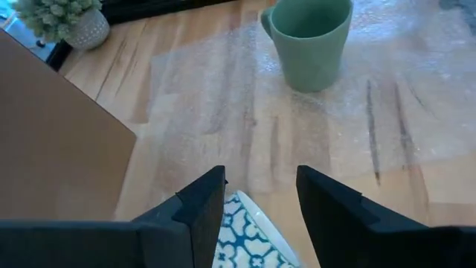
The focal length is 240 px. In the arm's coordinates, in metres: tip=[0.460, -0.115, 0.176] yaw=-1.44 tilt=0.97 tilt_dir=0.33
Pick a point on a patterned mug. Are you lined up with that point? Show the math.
Patterned mug: at (253, 246)
Spot straight below the gripper: (295, 243)
Gap right in the image ≈ -0.023 m
Gap up in the image ≈ -0.015 m
Image right, in the arm's axes = (cos(yaw), sin(yaw)) = (cos(-1.44), sin(-1.44)) = (0.130, -0.991)
Image up, in the arm's axes = (-sin(yaw), cos(yaw)) = (0.991, 0.130)
Move = gap right * image right + gap up * image up = -0.023 * (0.130, -0.991) + (-0.015) * (0.991, 0.130) = (-0.018, 0.021) m
Target = tip + move = (0.460, -0.115) + (-0.018, 0.021) = (0.442, -0.094) m
Distance to move = sqrt((-0.018)^2 + 0.021^2) = 0.028 m
Lined up (within 0.02 m)? 0.028 >= 0.02, so no
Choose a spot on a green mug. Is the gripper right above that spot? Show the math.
Green mug: at (306, 24)
Spot straight below the gripper: (295, 243)
Gap right in the image ≈ 0.053 m
Gap up in the image ≈ 0.249 m
Image right, in the arm's axes = (cos(yaw), sin(yaw)) = (cos(-1.44), sin(-1.44)) = (0.130, -0.991)
Image up, in the arm's axes = (-sin(yaw), cos(yaw)) = (0.991, 0.130)
Move = gap right * image right + gap up * image up = 0.053 * (0.130, -0.991) + 0.249 * (0.991, 0.130) = (0.254, -0.020) m
Target = tip + move = (0.460, -0.115) + (0.254, -0.020) = (0.714, -0.135) m
Distance to move = sqrt(0.254^2 + (-0.020)^2) = 0.255 m
Lined up (within 0.02 m)? 0.255 >= 0.02, so no
